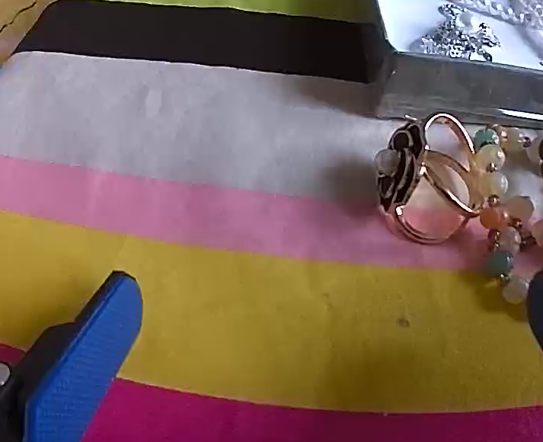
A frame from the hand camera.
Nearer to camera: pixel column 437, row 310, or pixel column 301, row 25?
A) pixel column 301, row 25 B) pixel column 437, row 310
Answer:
B
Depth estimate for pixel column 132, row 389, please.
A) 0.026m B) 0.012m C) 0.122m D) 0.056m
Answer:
C
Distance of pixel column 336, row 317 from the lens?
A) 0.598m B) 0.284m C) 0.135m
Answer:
C
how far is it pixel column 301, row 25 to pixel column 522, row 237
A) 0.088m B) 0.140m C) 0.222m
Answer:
B
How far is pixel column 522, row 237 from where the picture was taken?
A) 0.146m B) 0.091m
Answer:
A
